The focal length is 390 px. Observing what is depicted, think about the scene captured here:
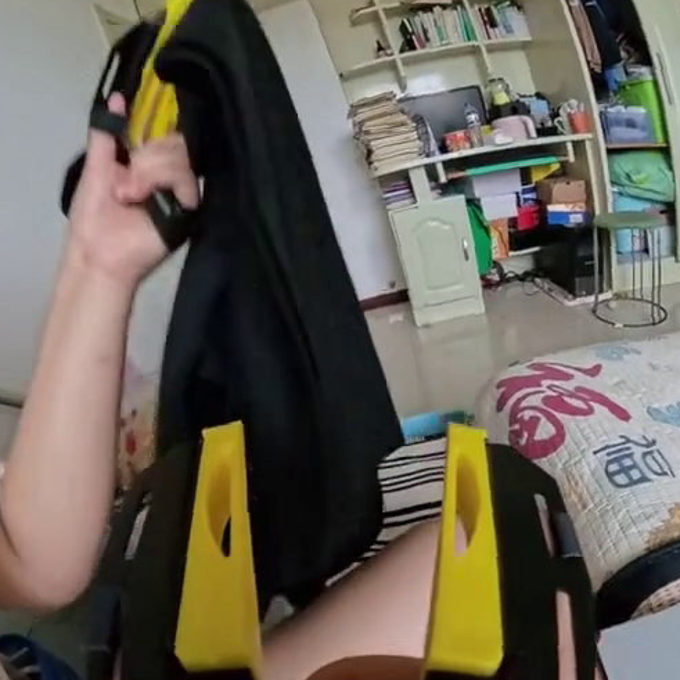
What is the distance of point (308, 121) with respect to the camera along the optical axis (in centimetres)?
288.5

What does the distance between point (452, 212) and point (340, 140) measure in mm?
1168

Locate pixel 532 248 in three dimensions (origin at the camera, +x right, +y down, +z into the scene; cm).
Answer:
(139.4, -72.4, 272.8)

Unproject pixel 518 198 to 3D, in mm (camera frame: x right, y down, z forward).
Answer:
(1247, -1056, 2632)

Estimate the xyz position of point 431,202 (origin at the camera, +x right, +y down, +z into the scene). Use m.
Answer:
(0.555, -0.866, 2.398)

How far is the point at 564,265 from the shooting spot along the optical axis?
2.489 m

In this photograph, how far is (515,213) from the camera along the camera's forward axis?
265.4 centimetres

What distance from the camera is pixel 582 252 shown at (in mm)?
2300

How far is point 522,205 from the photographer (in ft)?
8.666

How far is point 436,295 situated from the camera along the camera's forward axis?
8.517 feet

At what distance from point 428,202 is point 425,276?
0.467 metres

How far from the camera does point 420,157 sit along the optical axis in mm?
2392

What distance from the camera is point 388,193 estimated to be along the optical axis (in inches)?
100.63

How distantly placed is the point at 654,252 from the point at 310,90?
273.3cm

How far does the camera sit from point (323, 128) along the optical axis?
2945 mm
